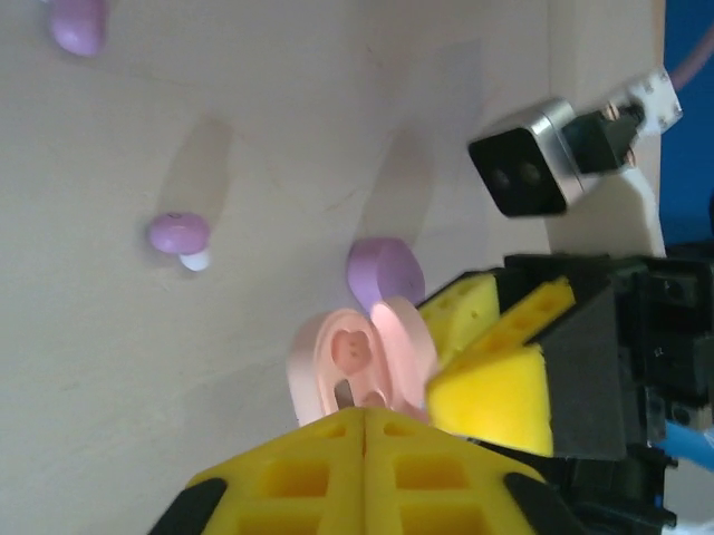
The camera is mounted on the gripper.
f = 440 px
From the lens, the purple earbud at pixel (179,234) is about 0.155 metres away.
The open case at pixel (351,362) sits 0.149 metres from the camera.
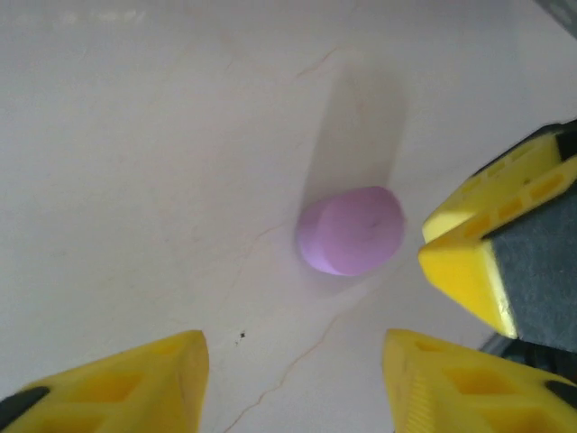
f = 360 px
From the lens, the purple case at pixel (352,230) is about 0.178 metres away.
The spot at pixel (476,230) sits 0.119 metres from the camera.
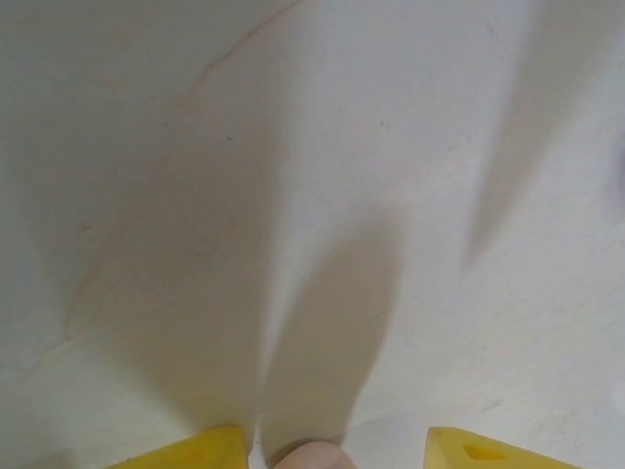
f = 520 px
From the lens, the table at pixel (170,145) is about 0.065 metres away.
The spot at pixel (437,112) sits 0.074 metres from the camera.
